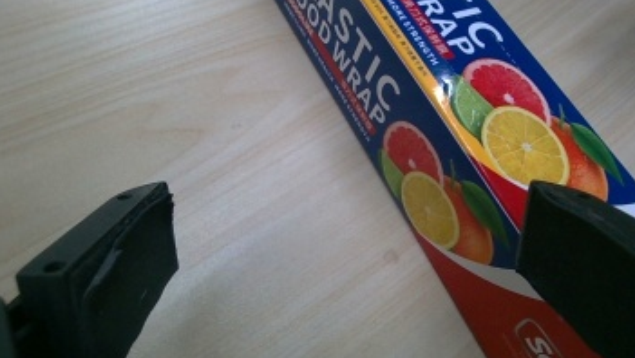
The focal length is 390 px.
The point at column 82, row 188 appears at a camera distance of 14 centimeters.
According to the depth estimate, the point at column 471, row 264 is 14 centimeters from the camera.
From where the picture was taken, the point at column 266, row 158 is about 16 centimeters away.
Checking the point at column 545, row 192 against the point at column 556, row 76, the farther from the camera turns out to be the point at column 556, row 76.
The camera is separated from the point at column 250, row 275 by 14 centimeters.
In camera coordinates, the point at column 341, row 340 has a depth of 14 centimeters.
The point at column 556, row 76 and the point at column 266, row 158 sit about 17 centimeters from each other.
